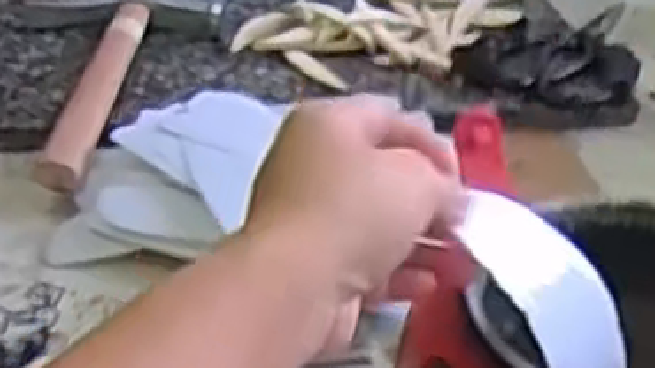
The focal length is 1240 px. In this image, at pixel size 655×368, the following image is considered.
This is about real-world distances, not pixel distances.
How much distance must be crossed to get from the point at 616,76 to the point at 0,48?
43.2 cm

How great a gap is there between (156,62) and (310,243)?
547 millimetres

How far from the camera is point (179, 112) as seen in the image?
75.6cm

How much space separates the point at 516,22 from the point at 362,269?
60.6cm

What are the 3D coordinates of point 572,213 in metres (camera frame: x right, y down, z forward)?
(0.101, 0.012, 0.515)

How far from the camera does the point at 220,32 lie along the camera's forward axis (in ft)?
2.961

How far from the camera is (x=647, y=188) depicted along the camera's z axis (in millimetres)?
794

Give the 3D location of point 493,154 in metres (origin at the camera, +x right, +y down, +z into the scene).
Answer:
(0.071, -0.012, 0.535)

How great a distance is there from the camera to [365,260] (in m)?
0.359

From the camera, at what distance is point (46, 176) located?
70.8cm

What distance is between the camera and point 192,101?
77.1 centimetres

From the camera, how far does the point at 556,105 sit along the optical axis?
0.864 m

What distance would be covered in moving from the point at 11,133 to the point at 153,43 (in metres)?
0.145

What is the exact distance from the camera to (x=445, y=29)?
3.041 feet

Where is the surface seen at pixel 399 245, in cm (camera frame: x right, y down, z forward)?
(2.1, 1.8, 37.1)

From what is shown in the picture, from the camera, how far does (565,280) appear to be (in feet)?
1.421
